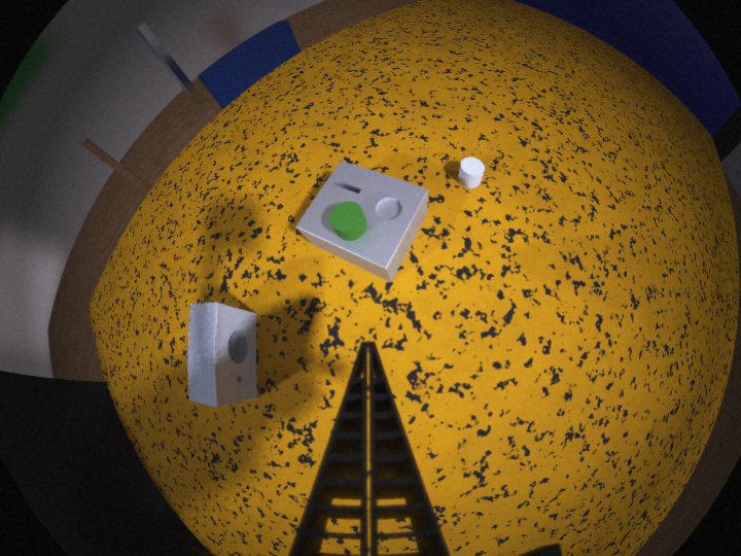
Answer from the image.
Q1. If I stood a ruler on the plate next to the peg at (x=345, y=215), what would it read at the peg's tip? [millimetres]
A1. 14mm

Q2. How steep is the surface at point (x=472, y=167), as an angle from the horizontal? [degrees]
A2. 0°

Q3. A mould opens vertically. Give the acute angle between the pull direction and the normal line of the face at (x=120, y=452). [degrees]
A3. 90°

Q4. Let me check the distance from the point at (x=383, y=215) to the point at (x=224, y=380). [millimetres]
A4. 157mm

